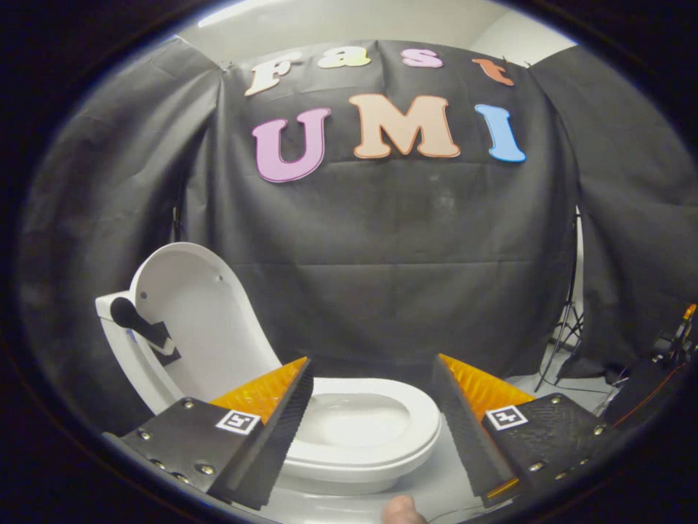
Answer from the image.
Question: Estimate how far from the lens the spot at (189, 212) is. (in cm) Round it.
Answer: 75cm.

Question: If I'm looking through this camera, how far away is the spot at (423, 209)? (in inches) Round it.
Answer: 29in.

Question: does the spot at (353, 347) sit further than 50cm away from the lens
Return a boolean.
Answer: True

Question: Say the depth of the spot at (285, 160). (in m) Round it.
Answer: 0.81m.

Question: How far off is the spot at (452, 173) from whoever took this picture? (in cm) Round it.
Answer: 71cm.

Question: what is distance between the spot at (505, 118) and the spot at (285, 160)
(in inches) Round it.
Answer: 36in.

